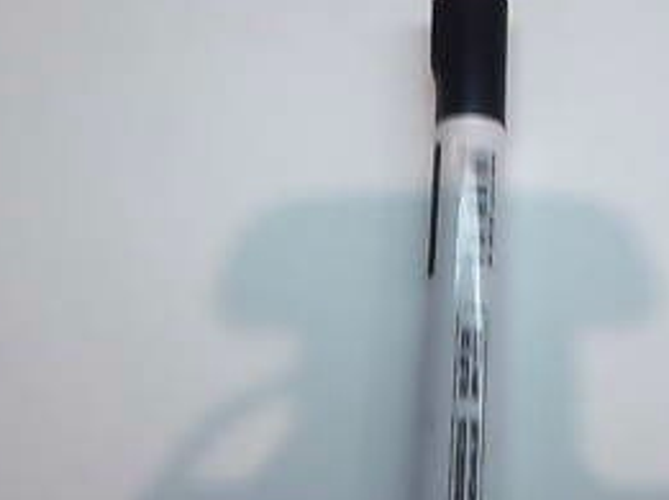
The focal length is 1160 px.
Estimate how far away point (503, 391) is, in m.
0.234
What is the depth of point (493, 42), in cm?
25.1
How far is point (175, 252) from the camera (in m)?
0.247
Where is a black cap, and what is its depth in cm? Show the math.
Pixel: (470, 14)
Opposite edges: (431, 55), (506, 55)
Size in the image = 506 - 431 = 75 px
True size ≈ 1.6 cm
Depth = focal length · true size / size in the image = 1160 · 1.6 / 75 = 24.7 cm
